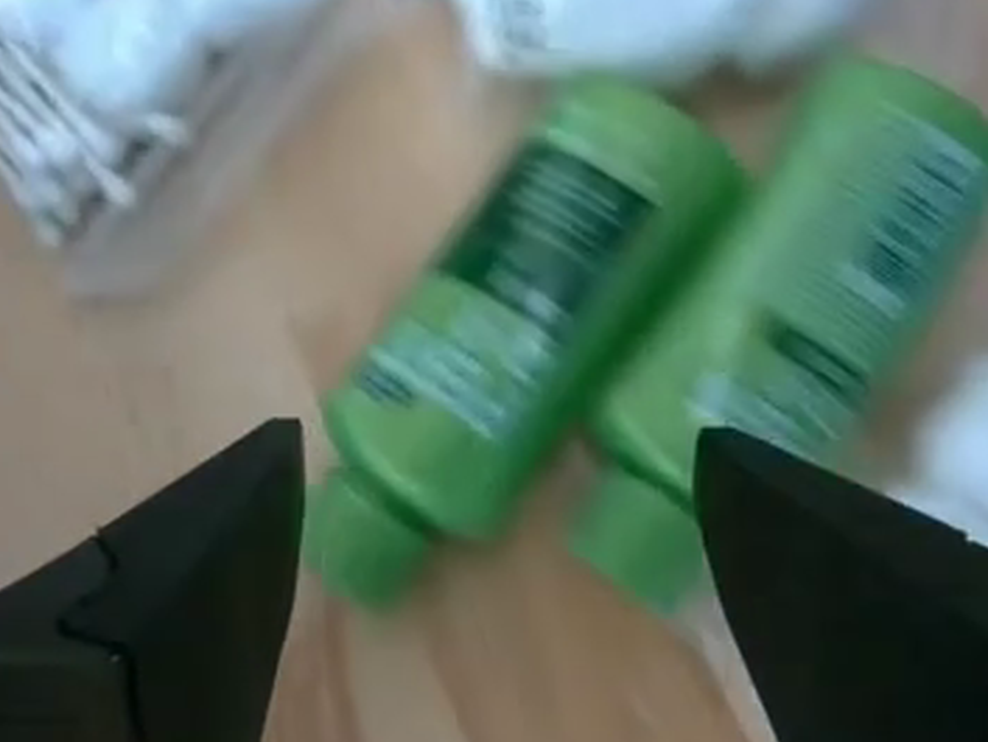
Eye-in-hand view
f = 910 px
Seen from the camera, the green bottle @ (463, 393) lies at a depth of 5.6 in.
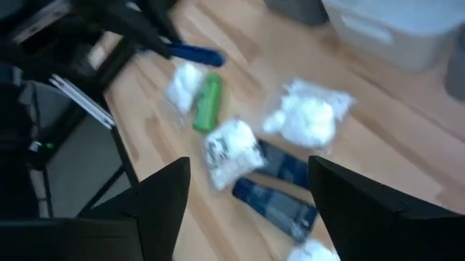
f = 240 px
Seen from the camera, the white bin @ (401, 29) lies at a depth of 8.0 in.
